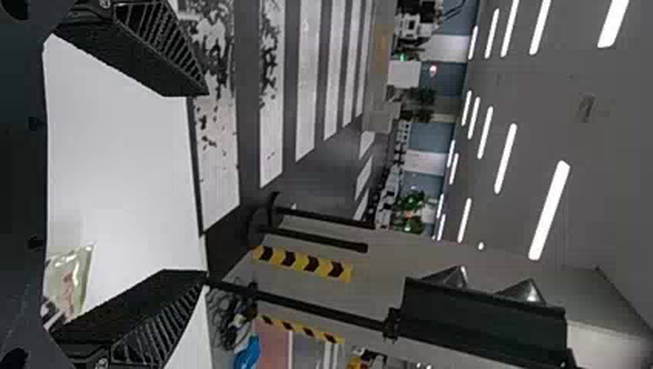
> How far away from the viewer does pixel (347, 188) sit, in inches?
240
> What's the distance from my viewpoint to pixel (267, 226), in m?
2.56
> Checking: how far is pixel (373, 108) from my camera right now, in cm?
677
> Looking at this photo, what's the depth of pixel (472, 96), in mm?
10810
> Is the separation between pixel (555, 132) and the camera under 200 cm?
Nope
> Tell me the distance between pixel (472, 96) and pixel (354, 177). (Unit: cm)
639
